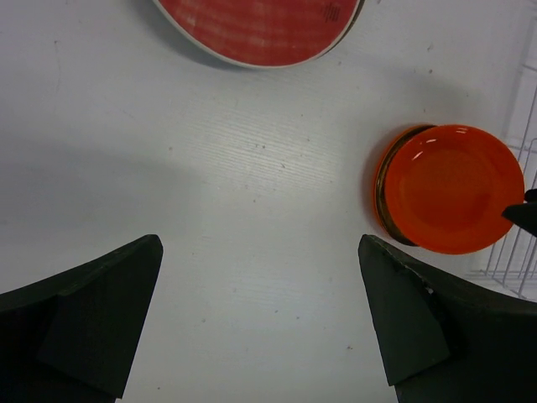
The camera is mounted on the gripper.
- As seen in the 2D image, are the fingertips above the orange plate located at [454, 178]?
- No.
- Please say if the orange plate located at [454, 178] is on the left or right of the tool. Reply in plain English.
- Measured against the claw, the orange plate located at [454, 178] lies right.
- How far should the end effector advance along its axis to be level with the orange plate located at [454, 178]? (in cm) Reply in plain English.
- The fingertips would come level with the orange plate located at [454, 178] after a forward move of 20.1 cm.
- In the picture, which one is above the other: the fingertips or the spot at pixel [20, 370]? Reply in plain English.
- The fingertips appear above the spot at pixel [20, 370] in the picture.
